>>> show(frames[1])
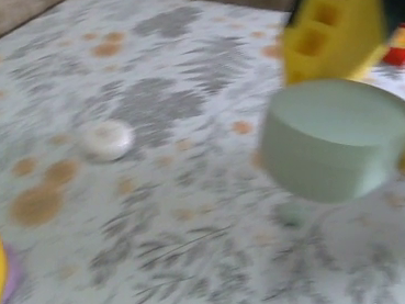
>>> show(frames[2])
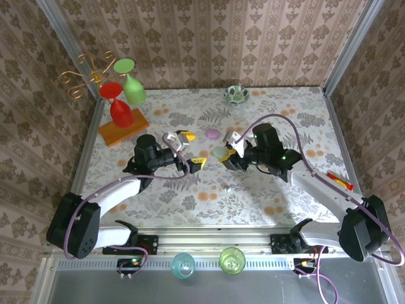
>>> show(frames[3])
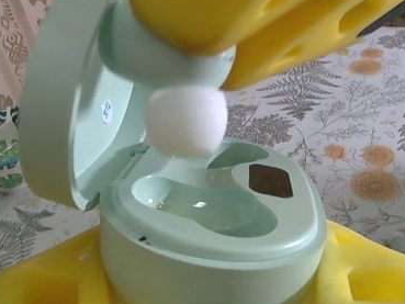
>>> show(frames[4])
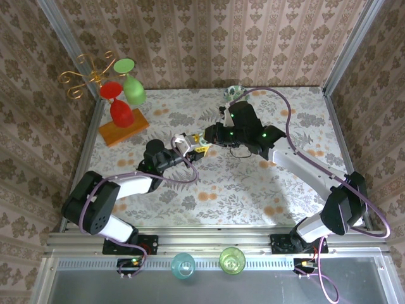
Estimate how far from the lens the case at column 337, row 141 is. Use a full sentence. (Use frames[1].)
The case at column 337, row 141 has a depth from the camera of 4.7 inches.
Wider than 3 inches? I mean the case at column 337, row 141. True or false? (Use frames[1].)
false
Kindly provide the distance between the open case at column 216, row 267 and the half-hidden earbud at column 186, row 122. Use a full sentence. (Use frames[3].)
The estimated distance from the half-hidden earbud at column 186, row 122 to the open case at column 216, row 267 is 0.8 inches.
